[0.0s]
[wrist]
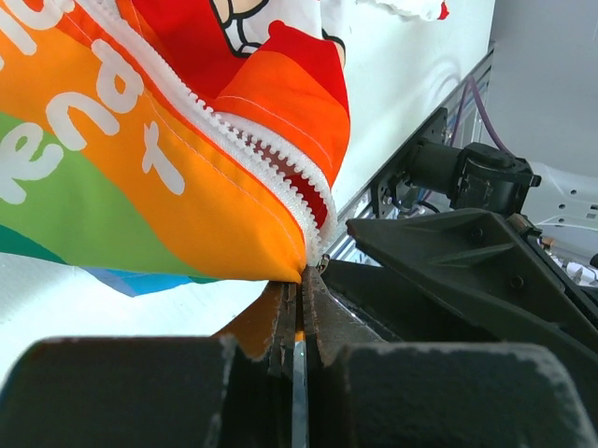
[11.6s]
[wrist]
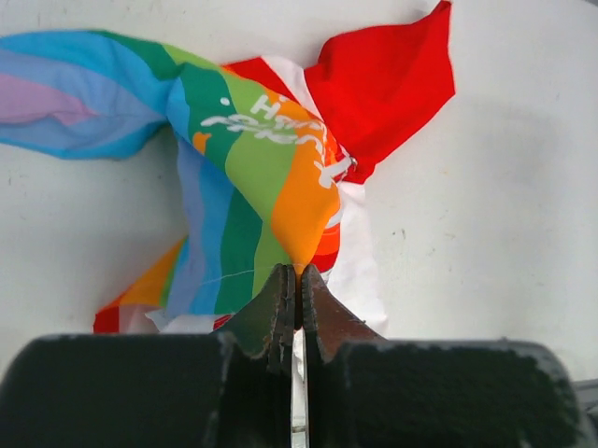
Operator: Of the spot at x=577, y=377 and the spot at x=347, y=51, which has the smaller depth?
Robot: The spot at x=347, y=51 is closer to the camera.
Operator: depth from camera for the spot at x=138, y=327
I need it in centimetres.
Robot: About 34.9 cm from the camera.
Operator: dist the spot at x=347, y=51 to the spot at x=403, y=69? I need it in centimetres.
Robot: Best guess: 8.9 cm.
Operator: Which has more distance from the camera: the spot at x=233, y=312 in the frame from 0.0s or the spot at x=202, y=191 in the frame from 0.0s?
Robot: The spot at x=233, y=312 in the frame from 0.0s is further.
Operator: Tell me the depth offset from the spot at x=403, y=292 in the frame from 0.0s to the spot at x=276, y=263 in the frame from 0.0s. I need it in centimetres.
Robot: -6.3 cm, approximately.
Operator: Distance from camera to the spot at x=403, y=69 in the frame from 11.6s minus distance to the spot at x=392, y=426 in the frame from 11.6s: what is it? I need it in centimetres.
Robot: 43.1 cm more distance.
